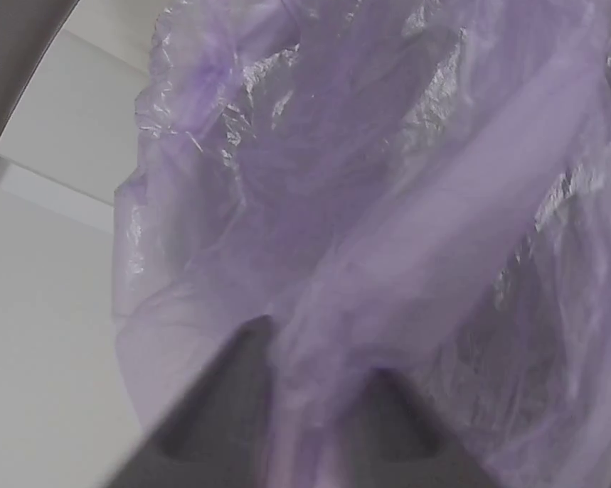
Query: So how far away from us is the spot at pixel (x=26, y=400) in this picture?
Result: approx. 52.0 cm
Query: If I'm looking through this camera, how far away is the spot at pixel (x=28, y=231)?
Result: approx. 57.9 cm
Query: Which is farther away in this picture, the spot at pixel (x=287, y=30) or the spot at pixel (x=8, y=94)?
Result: the spot at pixel (x=8, y=94)
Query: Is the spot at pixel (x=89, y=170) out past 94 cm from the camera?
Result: no
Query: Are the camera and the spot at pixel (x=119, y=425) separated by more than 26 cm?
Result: yes
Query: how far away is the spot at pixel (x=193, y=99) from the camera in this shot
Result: approx. 19.1 cm
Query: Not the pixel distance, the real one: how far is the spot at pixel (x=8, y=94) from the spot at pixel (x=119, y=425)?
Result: approx. 57.5 cm
